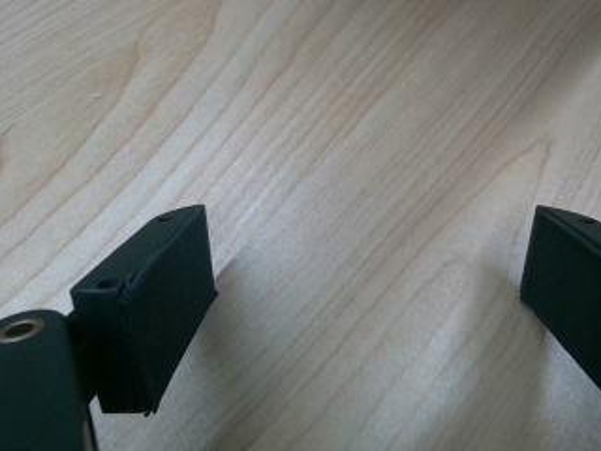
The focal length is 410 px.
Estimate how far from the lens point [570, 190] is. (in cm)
That's 11.0 centimeters.
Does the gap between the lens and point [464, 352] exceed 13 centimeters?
No
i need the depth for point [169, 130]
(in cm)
13.0 centimeters or so.
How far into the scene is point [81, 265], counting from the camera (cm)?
Roughly 11.2 centimeters from the viewpoint.
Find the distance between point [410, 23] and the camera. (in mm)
Depth: 144 millimeters.
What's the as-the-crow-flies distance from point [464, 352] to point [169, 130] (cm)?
Roughly 10.5 centimeters.
